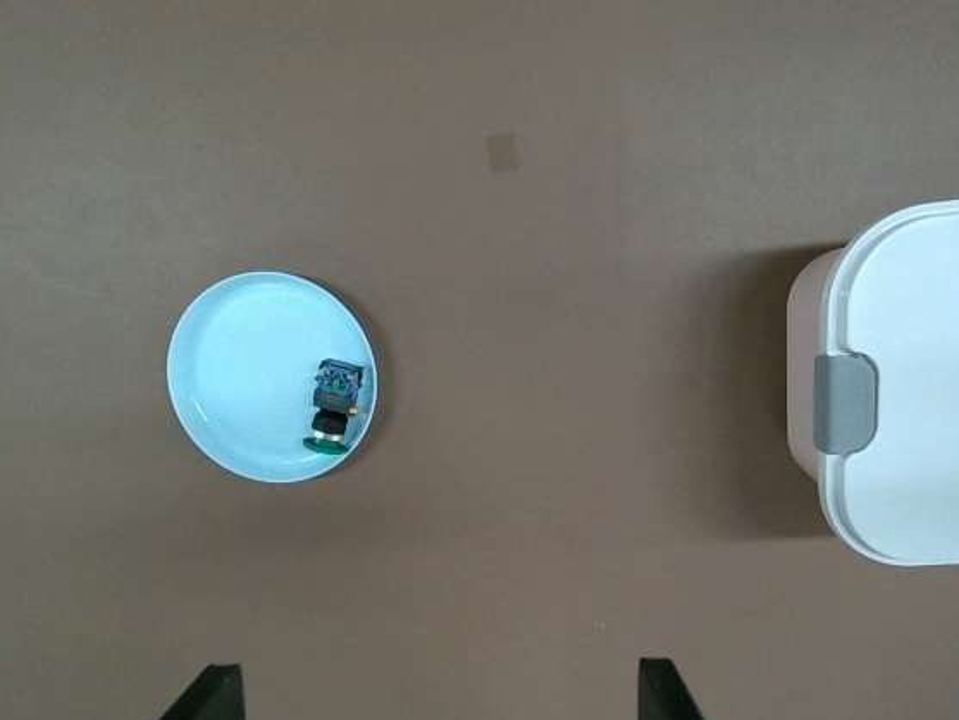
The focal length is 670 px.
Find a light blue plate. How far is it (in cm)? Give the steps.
Pixel: (253, 336)
Endpoints: (272, 273), (272, 481)
Size in pixels = 481 - 273 = 208 px
True size ≈ 18.3 cm
Depth = focal length * true size / size in pixels = 670 * 18.3 / 208 = 58.9 cm
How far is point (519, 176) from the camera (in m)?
0.55
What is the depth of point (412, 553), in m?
0.62
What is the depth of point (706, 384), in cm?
57.6
